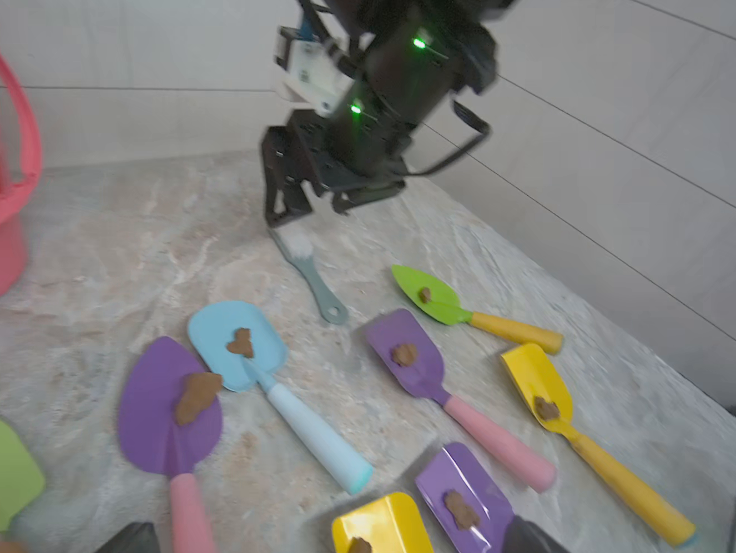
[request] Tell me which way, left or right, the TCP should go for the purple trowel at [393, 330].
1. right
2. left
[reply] 1.
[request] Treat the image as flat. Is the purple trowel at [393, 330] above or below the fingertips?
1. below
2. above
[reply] 2.
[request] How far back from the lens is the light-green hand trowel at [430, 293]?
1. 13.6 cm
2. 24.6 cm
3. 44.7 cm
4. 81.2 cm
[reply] 3.
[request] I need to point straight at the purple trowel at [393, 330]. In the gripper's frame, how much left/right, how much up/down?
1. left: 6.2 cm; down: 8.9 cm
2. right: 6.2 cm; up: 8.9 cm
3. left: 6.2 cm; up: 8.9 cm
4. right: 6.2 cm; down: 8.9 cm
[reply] 4.
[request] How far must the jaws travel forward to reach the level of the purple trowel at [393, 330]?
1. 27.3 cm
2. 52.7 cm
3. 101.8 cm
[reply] 1.
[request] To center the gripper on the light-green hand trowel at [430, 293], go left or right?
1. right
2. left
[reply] 1.
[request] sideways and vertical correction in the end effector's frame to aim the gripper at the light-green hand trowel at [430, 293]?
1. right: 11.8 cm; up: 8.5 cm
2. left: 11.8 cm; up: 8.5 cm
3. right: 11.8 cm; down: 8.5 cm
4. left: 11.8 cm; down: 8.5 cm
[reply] 3.
